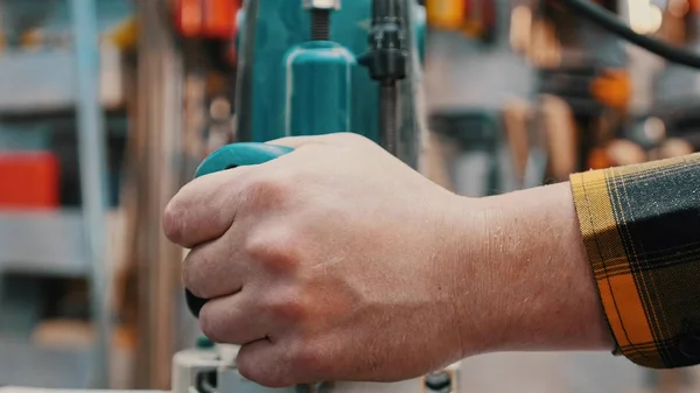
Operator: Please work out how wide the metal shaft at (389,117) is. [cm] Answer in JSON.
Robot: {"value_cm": 0.8}
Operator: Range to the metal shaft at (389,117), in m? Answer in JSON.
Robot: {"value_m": 0.495}
